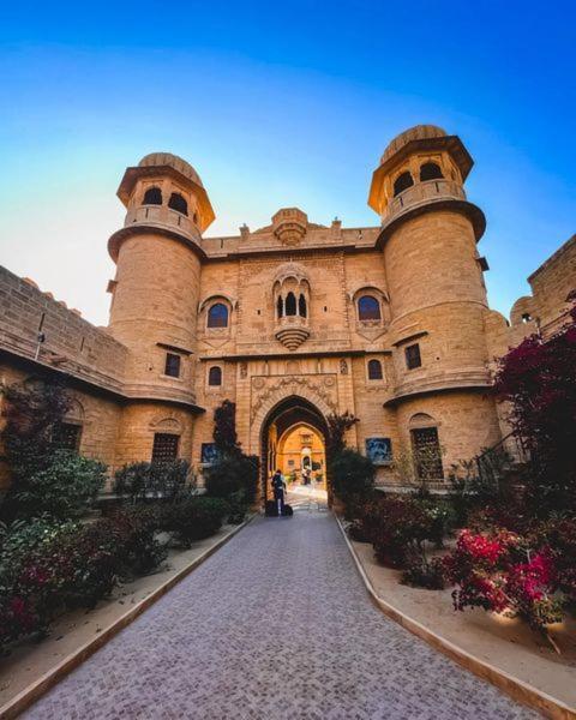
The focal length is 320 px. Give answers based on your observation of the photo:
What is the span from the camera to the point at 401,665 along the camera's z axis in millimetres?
3258

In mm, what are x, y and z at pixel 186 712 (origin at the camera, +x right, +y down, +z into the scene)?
(-844, 2930, 2670)

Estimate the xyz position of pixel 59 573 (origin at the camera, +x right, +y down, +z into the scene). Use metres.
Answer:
(-2.77, 2.58, 3.89)

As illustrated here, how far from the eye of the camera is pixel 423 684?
2.95m

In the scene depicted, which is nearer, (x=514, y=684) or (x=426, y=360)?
(x=514, y=684)

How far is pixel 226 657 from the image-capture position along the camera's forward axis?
11.3 ft

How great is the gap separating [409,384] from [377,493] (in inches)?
183

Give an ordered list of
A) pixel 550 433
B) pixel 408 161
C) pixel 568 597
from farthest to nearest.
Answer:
pixel 408 161 > pixel 550 433 > pixel 568 597

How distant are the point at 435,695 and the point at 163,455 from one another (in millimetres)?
12974

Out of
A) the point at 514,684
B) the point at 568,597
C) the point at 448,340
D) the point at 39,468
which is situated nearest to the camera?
the point at 514,684

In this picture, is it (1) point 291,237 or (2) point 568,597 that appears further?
(1) point 291,237

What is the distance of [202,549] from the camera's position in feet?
25.4

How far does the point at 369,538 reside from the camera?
759 cm

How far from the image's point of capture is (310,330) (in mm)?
16016

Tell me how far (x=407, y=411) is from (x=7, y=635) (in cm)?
1330

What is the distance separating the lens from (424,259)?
14.5 m

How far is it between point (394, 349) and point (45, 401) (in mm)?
13423

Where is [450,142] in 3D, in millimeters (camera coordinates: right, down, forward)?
(8193, -10975, 16172)

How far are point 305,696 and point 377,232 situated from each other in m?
18.7

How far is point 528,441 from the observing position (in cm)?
574

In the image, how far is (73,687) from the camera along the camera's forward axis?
2.99m

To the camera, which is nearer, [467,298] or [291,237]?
[467,298]

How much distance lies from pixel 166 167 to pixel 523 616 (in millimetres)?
20877
